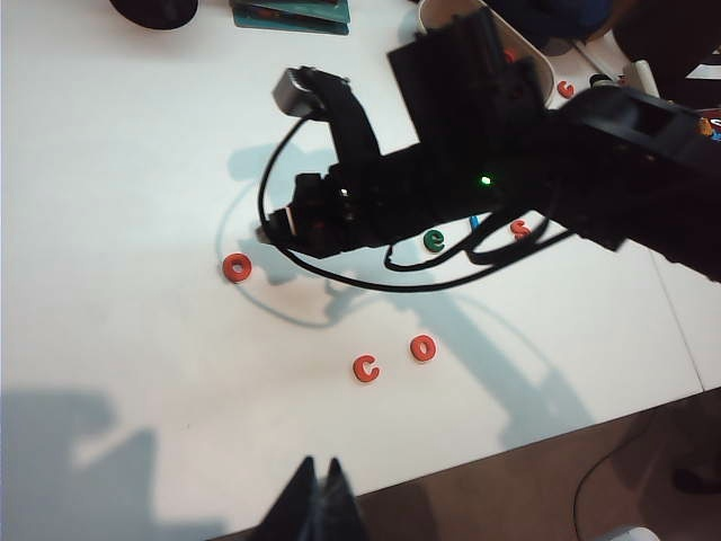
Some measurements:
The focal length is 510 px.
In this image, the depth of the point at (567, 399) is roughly 53 centimetres.
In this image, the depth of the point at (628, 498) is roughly 135 centimetres.
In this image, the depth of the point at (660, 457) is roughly 143 centimetres.
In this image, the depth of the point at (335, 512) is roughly 8 centimetres.
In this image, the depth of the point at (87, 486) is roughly 36 centimetres.
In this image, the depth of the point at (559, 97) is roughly 69 centimetres.
